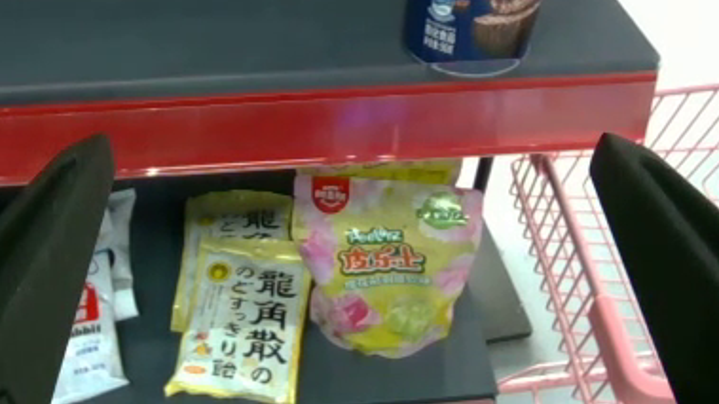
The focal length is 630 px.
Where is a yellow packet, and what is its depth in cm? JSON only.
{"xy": [238, 357], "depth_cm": 64.1}
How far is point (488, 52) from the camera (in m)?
0.30
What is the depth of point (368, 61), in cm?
31.2
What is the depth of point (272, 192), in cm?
78.1
